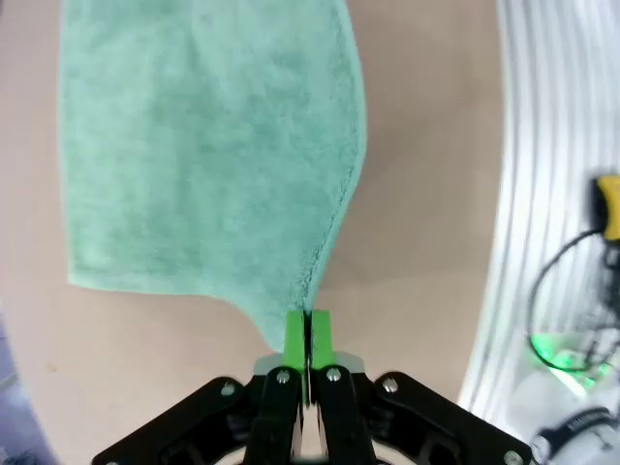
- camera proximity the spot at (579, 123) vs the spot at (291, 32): the spot at (291, 32)
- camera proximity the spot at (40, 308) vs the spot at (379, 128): the spot at (379, 128)
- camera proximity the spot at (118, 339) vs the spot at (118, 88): the spot at (118, 88)
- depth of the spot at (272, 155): 26.3 cm
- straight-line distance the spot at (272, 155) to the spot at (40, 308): 35.3 cm
